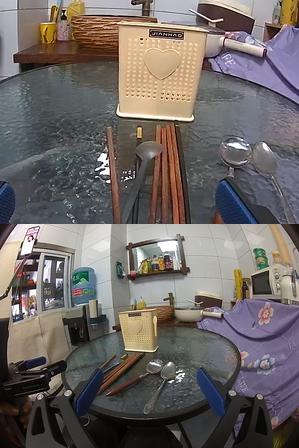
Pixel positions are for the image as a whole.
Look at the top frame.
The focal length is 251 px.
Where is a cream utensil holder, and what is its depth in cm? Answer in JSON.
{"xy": [160, 76], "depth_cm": 39.2}
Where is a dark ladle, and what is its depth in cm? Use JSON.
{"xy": [142, 169], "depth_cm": 28.4}
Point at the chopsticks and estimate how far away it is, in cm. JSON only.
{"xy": [173, 185], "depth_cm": 25.4}
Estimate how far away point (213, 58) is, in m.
0.969
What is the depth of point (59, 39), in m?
1.247
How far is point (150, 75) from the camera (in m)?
0.395
